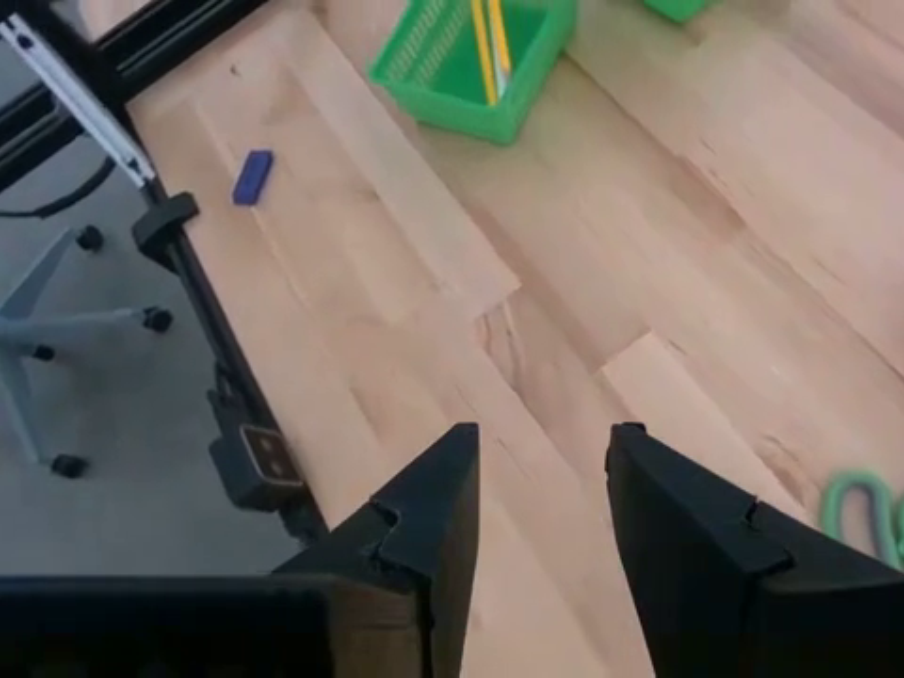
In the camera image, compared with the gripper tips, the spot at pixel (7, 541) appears lower.
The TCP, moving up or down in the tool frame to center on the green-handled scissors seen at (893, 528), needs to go 14.5 cm down.
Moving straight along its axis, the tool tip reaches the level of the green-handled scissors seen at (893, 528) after 16.7 cm.
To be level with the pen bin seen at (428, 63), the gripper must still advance 43.2 cm.
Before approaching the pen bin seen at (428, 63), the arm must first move 6.2 cm to the left and 9.4 cm up.
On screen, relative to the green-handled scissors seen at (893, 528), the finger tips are higher.
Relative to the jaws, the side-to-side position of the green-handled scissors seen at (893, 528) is 19.8 cm to the right.
